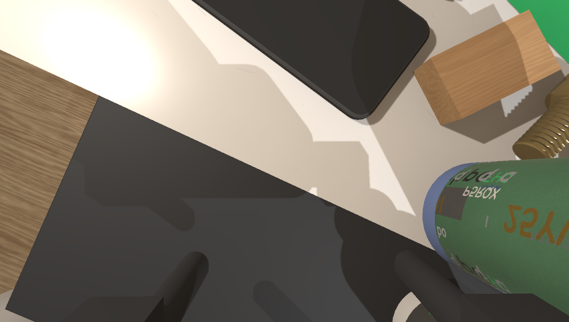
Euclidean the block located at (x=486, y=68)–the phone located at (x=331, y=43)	8.9 centimetres
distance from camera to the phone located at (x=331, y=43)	18.0 centimetres
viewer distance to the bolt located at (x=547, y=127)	16.5 centimetres
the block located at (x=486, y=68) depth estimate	16.4 centimetres
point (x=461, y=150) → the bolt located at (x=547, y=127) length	4.4 centimetres
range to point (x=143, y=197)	18.5 centimetres
